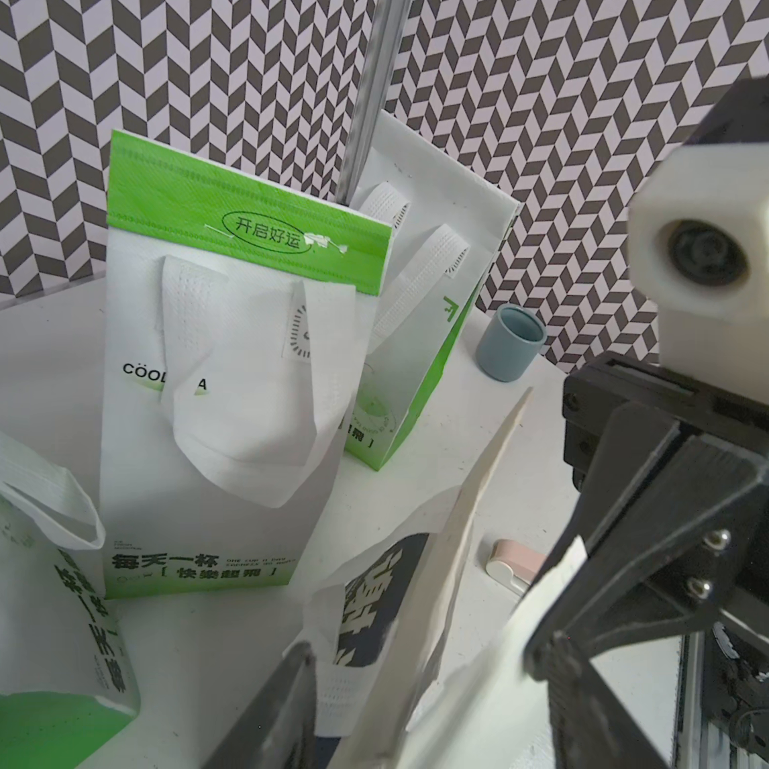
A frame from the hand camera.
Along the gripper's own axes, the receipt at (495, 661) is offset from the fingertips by 2 centimetres to the right, 2 centimetres down and 1 centimetre forward.
